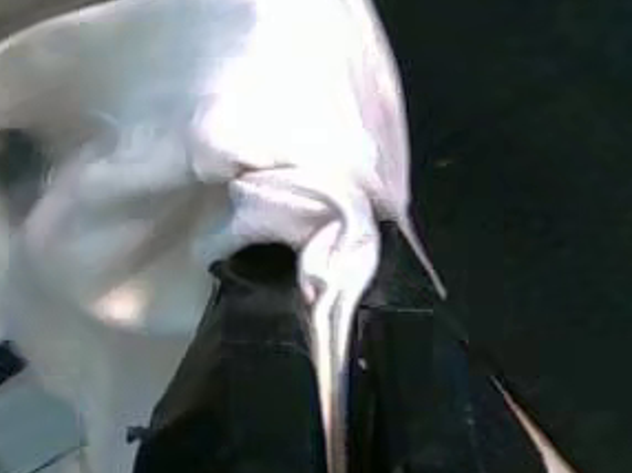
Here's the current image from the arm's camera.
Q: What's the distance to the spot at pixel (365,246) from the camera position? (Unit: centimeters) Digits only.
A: 8.6
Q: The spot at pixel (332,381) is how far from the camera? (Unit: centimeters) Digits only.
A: 7.8
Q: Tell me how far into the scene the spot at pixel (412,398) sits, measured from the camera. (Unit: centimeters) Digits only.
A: 7.3
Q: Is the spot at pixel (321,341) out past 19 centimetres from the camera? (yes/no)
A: No.
